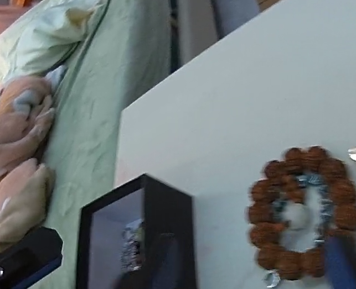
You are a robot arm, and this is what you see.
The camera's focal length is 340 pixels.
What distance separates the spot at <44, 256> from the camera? About 16.1 centimeters from the camera.
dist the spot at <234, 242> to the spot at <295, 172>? The distance is about 7.4 centimeters.
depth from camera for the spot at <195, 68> Roughly 39.8 centimeters.
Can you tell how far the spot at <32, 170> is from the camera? It's roughly 57.0 centimeters from the lens.
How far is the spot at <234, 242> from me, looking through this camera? About 25.5 centimeters.
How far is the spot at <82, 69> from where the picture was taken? 74.0 centimeters.
